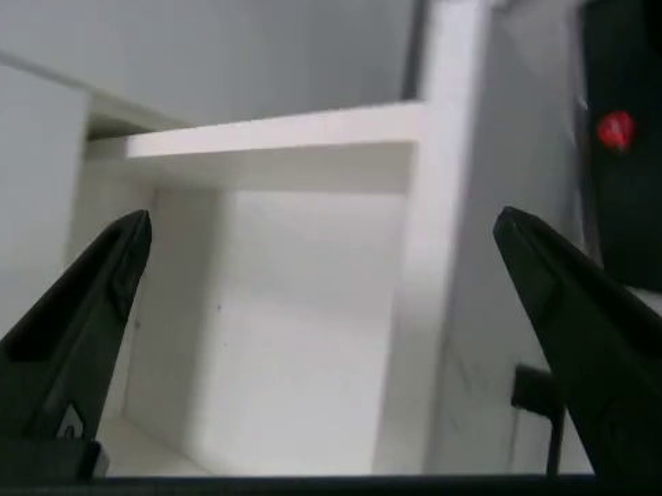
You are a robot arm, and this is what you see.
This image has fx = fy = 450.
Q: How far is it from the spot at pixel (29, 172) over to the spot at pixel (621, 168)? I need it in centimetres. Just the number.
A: 47.3
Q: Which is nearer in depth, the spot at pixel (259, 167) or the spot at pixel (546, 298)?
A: spot at pixel (546, 298)
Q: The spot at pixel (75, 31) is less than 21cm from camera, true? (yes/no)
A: no
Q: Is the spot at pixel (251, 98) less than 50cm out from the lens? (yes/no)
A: yes
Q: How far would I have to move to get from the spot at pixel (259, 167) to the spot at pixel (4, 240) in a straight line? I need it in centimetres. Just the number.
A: 17.4
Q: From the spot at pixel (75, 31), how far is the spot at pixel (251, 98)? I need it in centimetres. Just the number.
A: 16.1
